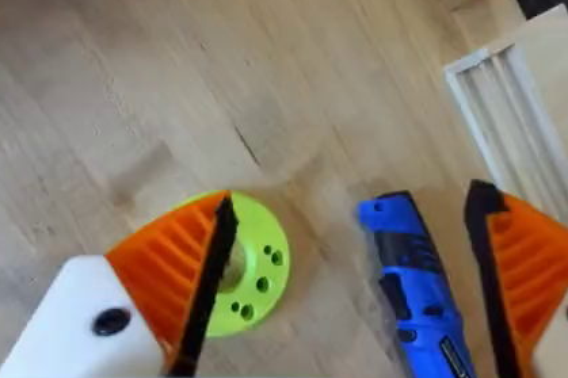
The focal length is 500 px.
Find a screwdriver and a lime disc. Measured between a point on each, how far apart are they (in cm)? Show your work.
Screwdriver: at (419, 306), depth ≈ 33.1 cm
Lime disc: at (241, 260), depth ≈ 30.9 cm
Gap across the image ≈ 11.9 cm
Depth gap = 33.1 - 30.9 = 2.2 cm
Straight-line distance = √(gap across the image² + depth gap²) = √(11.9² + 2.2²) = 12.1 cm
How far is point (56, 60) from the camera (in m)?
0.286
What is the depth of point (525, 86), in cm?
40.7
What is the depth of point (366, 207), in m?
0.350
